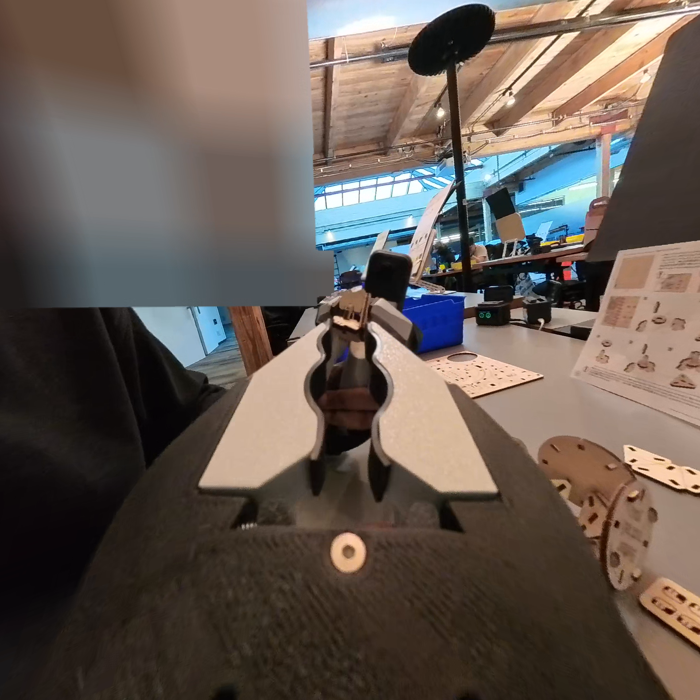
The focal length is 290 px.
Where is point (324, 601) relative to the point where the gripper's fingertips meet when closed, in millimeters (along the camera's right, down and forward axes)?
(-4, 52, -108)

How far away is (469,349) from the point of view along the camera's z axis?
1.967 feet

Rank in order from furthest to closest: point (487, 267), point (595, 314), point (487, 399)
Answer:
point (487, 267) → point (595, 314) → point (487, 399)

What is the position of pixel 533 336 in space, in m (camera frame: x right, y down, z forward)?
(0.374, -0.027, 0.600)

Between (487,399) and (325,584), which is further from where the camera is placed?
(487,399)

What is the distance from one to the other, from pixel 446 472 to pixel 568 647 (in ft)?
0.101

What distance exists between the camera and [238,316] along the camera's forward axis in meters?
1.987

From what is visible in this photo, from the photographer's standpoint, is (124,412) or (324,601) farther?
(124,412)

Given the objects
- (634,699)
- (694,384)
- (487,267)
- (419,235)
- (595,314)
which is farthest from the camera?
(487,267)

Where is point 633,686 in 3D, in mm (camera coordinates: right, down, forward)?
(38, 45, 39)

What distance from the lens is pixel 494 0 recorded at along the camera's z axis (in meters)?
2.038

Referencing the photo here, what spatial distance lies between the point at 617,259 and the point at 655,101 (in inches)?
8.09

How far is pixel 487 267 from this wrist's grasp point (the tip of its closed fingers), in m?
3.308

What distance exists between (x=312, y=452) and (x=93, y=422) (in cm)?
27.4

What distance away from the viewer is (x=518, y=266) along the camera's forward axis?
2616 millimetres

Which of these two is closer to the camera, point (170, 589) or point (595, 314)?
point (170, 589)

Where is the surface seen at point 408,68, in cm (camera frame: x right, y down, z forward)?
(75.3, -364.6, 380.2)

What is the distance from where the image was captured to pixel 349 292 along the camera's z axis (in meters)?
0.164

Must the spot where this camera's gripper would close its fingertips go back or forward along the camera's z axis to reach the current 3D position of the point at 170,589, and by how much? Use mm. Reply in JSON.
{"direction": "back", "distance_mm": 107}

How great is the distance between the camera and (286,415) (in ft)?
0.267

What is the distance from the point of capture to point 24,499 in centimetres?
18.8

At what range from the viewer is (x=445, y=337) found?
627 mm

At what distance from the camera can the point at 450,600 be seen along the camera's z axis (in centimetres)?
4.5

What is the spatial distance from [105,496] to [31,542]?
0.155 feet

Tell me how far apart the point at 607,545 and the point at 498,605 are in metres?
0.140

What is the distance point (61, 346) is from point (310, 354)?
10.00 inches

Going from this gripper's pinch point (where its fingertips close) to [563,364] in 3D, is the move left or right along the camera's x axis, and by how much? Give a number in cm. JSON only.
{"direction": "right", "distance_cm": 32.3}
